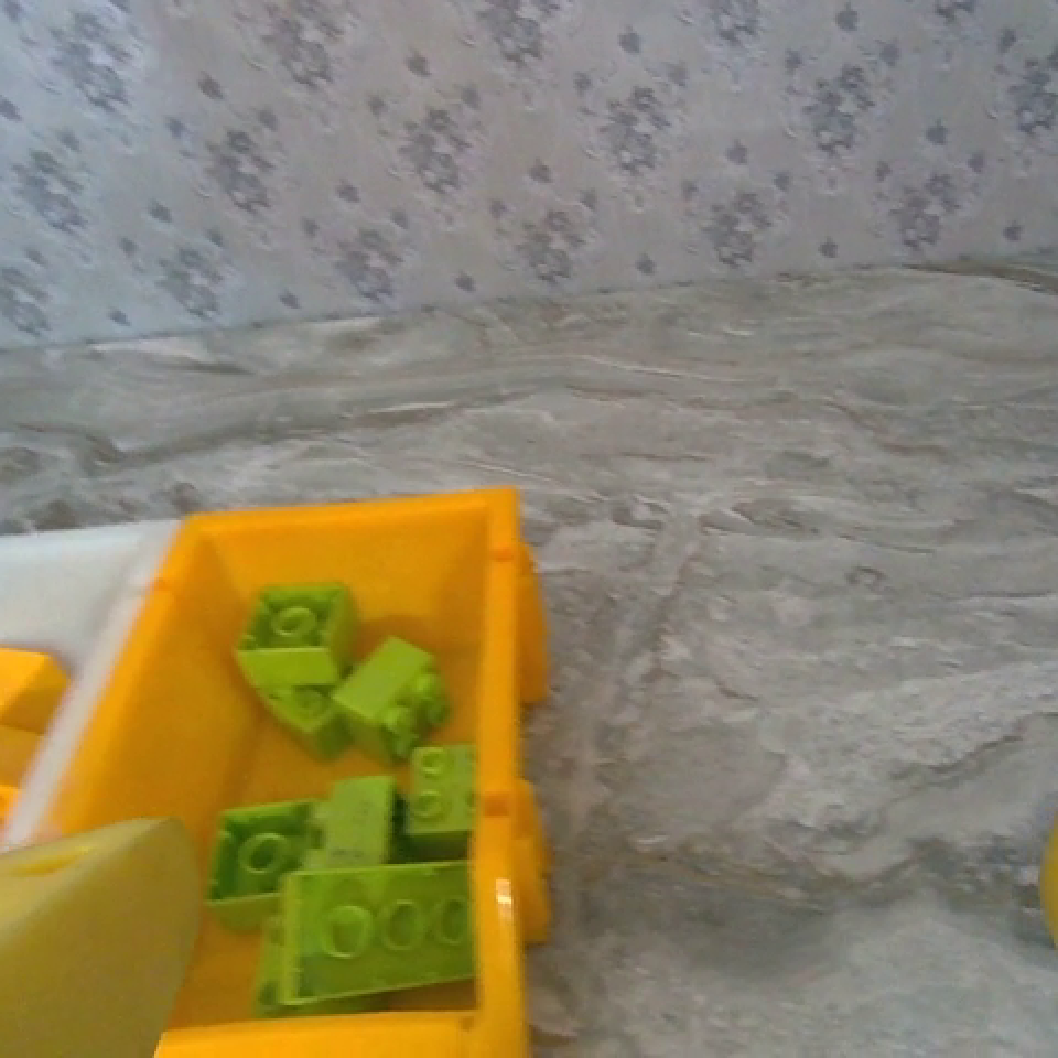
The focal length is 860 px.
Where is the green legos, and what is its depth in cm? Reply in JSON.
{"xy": [355, 847], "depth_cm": 25.3}
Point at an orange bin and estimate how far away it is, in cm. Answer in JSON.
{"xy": [347, 541], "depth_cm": 29.9}
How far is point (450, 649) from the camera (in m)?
0.339
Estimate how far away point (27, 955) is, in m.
0.069
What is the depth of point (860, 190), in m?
0.518
